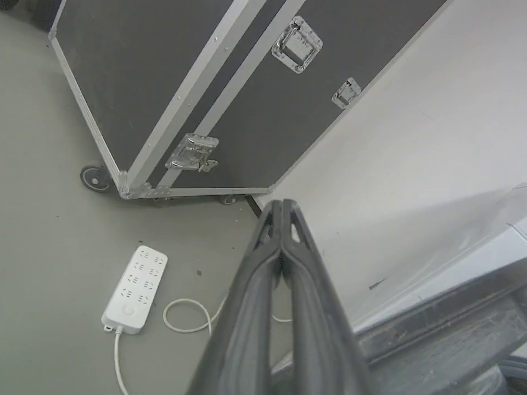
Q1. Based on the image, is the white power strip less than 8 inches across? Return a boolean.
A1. true

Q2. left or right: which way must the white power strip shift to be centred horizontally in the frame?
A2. right

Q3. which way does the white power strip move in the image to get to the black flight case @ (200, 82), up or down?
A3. up

